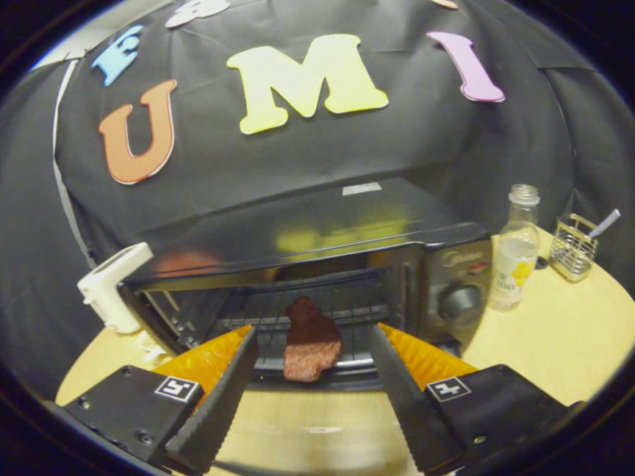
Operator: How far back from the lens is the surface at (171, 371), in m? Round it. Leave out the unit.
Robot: 0.08
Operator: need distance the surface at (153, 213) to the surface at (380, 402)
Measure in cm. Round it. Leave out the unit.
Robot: 70
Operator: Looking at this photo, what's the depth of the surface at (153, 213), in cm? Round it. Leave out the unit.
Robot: 54
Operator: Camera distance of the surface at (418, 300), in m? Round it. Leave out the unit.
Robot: 0.15
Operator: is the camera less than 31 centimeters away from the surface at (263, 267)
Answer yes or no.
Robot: yes
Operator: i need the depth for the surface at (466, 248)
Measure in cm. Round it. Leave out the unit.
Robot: 12
